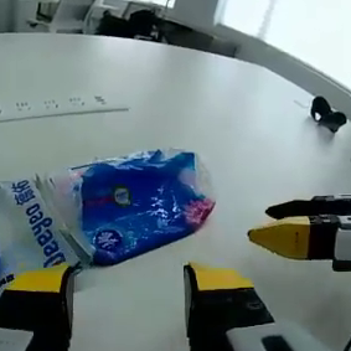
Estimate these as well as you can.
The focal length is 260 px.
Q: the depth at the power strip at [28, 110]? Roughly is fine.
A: 30 cm
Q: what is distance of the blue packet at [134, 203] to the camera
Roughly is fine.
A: 22 cm
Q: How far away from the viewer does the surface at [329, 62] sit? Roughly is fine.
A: 185 cm
